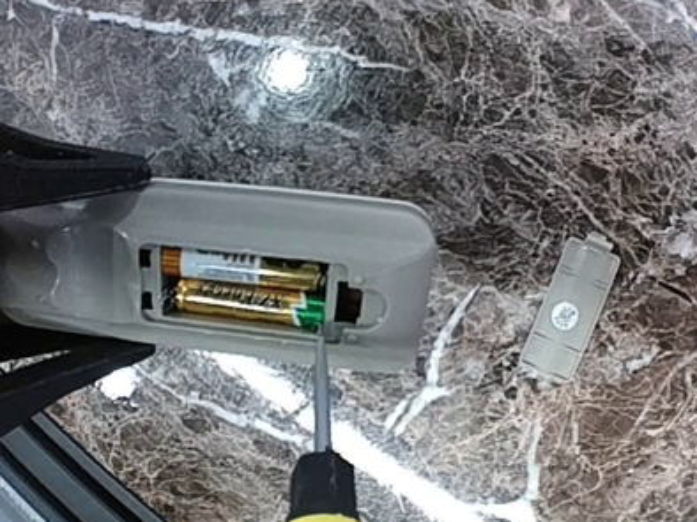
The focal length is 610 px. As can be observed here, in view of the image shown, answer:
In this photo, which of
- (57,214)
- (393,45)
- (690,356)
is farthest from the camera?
(393,45)

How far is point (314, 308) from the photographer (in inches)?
6.27

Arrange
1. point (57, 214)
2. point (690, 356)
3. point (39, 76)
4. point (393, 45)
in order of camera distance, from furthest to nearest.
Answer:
point (39, 76), point (393, 45), point (690, 356), point (57, 214)

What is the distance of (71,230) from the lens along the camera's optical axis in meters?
0.15

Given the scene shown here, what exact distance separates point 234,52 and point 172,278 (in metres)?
0.15

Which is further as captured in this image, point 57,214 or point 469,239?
point 469,239

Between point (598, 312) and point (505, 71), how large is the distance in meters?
0.11

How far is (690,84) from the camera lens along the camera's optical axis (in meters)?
0.22

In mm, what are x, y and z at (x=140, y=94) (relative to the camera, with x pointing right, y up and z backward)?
(-101, 83, -279)

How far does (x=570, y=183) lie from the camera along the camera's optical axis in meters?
0.24

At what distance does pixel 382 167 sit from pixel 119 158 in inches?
4.87

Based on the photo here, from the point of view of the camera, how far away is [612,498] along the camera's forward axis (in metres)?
0.23

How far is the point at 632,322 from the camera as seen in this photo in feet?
0.75

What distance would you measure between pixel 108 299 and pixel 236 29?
163 millimetres

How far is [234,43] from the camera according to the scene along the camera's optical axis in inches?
10.57

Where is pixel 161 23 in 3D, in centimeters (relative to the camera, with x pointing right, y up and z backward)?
(-9.2, 11.9, -27.7)

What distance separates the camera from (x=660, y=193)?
227 millimetres

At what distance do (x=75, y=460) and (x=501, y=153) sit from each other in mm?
260

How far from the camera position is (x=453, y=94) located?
0.808 feet

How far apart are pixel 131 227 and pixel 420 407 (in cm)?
14.8

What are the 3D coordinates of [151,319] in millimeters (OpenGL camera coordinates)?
(-55, -16, -162)

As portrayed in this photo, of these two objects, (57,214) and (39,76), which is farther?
(39,76)
